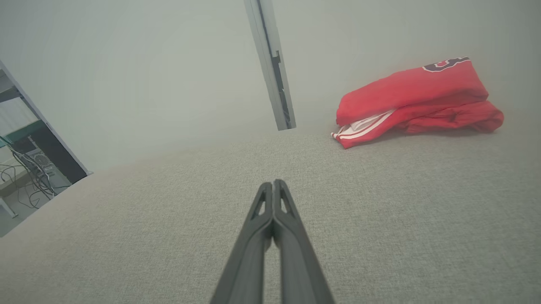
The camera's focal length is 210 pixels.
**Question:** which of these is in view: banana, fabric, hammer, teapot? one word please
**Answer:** fabric

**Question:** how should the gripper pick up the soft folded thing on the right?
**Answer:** pinch a fold gently and lift

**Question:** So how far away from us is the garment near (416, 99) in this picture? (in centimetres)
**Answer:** 29.6

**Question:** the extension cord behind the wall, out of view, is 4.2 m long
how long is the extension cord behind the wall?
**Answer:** the extension cord is 4.2 m long.

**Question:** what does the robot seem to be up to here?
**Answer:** it looks like it's about to handle or fold a piece of cloth lying on a padded surface.

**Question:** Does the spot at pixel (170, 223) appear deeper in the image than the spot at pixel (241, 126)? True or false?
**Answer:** False.

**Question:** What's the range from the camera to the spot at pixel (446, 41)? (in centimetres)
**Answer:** 56.2

